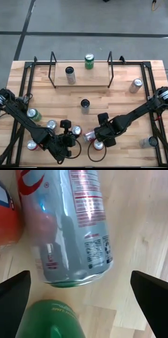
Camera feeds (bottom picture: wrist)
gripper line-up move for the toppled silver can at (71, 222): 0.4 inches to the left; 1.6 inches up
